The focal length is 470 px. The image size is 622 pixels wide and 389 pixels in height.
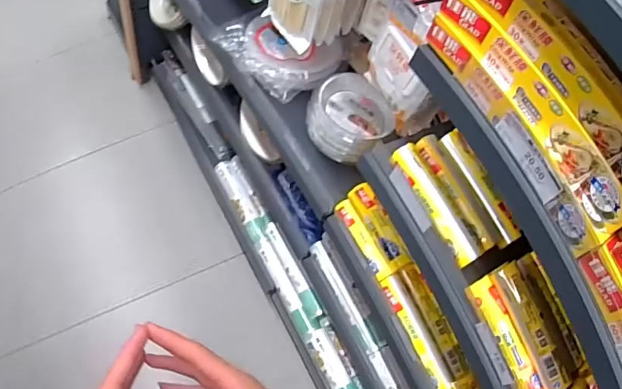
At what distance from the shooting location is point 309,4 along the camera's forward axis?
0.879 m

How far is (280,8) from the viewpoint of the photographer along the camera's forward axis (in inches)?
36.56

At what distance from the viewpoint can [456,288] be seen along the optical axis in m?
0.681

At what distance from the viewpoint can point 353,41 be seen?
45.01 inches

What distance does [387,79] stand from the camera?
2.639 ft

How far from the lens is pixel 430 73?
550 mm
